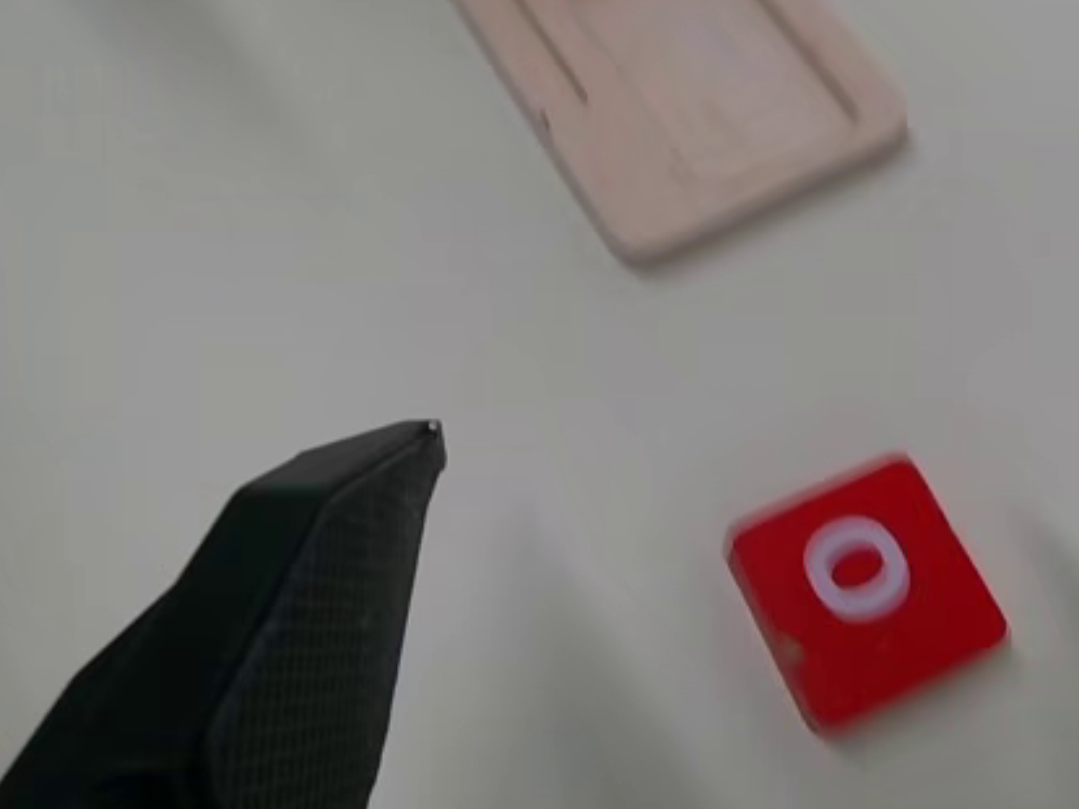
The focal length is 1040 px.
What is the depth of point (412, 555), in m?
0.099
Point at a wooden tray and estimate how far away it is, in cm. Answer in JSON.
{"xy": [690, 84], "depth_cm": 19.6}
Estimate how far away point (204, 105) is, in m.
0.191
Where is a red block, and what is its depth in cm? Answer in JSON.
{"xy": [869, 602], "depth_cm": 14.9}
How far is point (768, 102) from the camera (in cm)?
19.5
